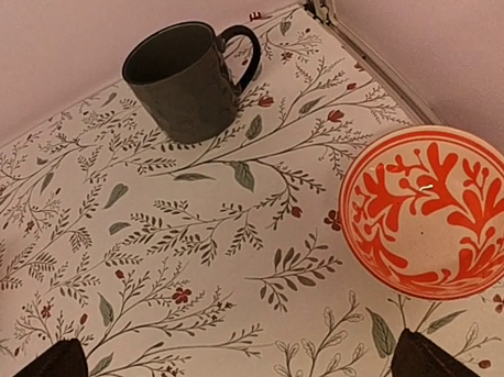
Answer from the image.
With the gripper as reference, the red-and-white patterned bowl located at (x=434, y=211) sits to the right.
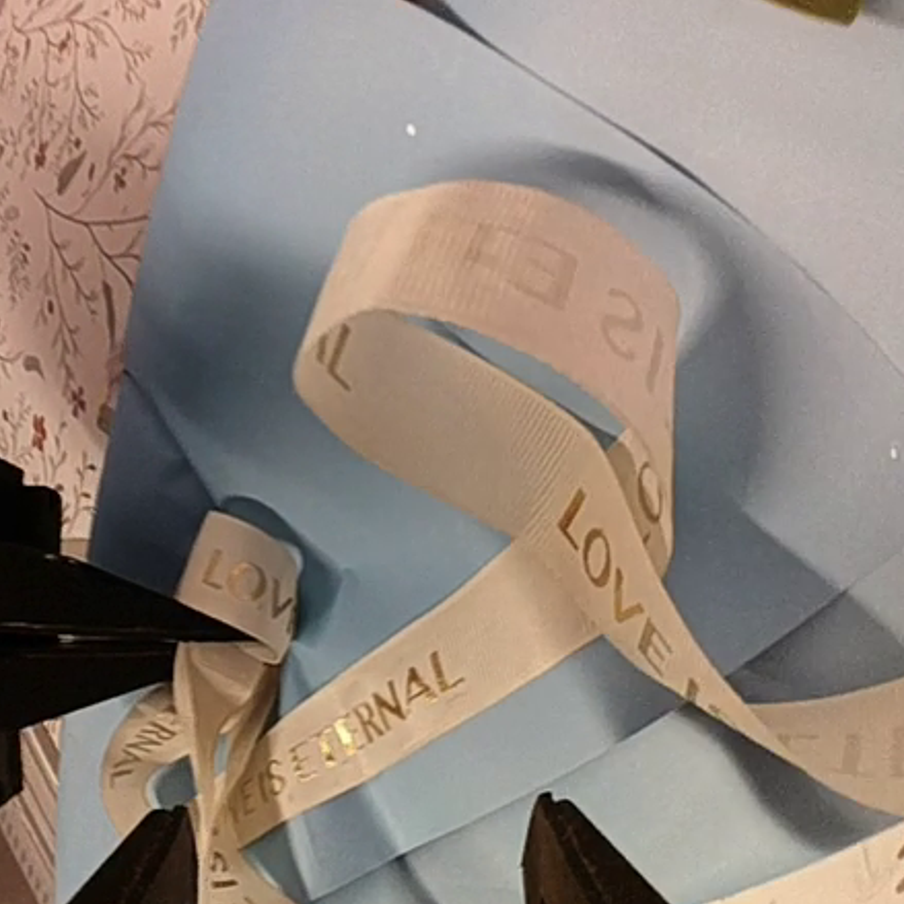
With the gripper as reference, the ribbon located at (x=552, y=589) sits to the right.
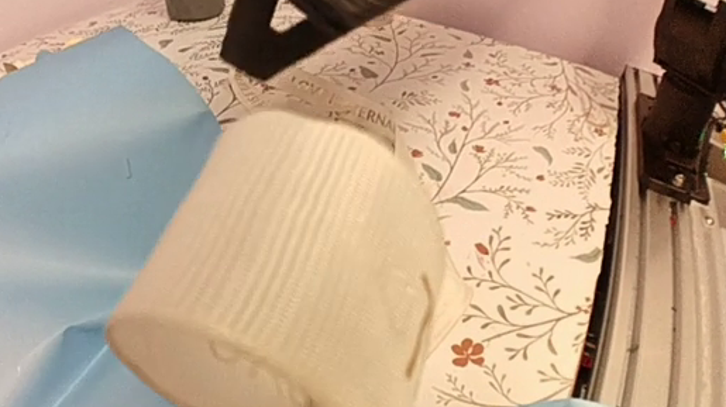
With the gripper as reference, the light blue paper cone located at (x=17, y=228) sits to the left.
